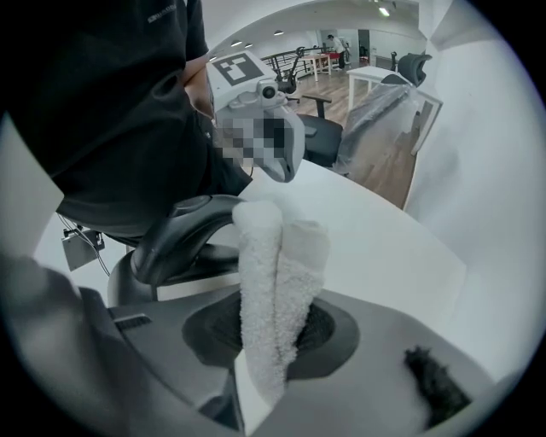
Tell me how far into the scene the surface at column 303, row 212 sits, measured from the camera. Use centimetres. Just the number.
29.0
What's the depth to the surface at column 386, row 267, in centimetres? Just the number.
19.4
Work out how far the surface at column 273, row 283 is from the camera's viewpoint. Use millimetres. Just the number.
72
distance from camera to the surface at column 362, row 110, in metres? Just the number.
0.519
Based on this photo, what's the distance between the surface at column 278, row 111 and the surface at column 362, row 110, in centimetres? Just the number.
77.1
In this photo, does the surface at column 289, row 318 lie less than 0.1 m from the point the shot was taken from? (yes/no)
yes
